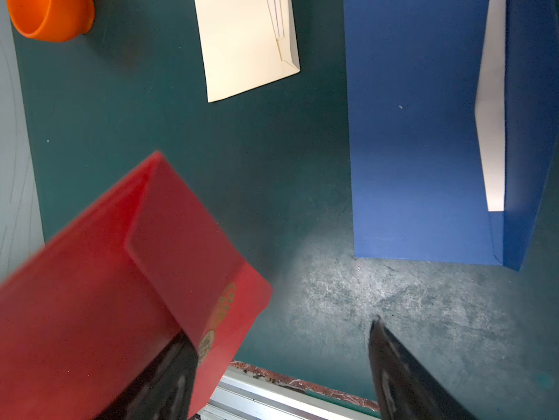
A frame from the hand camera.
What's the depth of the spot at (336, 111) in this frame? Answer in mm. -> 213 millimeters
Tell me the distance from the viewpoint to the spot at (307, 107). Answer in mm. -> 223 millimeters
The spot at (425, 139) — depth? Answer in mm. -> 186 millimeters
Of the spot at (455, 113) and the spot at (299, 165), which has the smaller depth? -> The spot at (455, 113)
